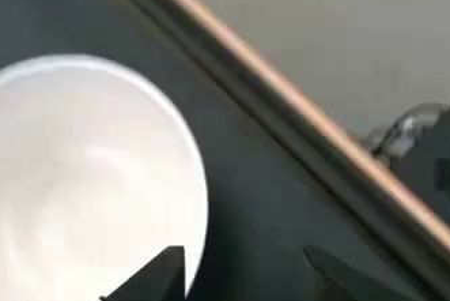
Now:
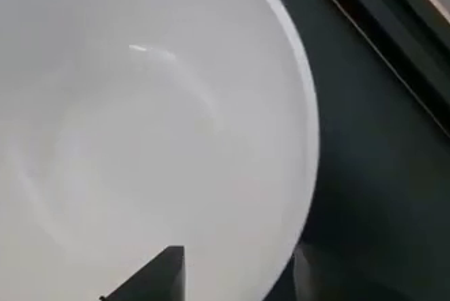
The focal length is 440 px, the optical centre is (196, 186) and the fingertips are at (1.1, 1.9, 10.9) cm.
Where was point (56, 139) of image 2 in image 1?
[38, 221]
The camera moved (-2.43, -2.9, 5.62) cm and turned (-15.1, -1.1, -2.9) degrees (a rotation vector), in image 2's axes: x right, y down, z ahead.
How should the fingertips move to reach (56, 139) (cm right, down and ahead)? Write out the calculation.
In image 1: (38, 221)
Lens distortion: small
Without the rotation = (38, 221) rotated by (15.1, 1.1, 2.9) degrees = (46, 96)
Disparity in y = 96 − 139 = -43 px
Pixels from centre = 96 − 186 = -90 px
Depth = (focal length × move down − pixels from centre × move ahead) / disparity = (440 × (-2.9) − (-90) × 5.62) / (-43) = (-1276 − (-505.8)) / (-43) = -770.2 / (-43) = 17.9 cm
Right of the camera = (x − centre x) × depth / focal length = (56 − 196) × 17.9 / 440 = -5.7 cm
Down from the camera = (y − centre y) × depth / focal length = (139 − 186) × 17.9 / 440 = -1.9 cm
From the fingertips = (right, down, depth) − fingertips = (-5.7, -1.9, 17.9) − (1.1, 1.9, 10.9) = (-6.8, -3.8, 7.0) cm
Between the fingers? no
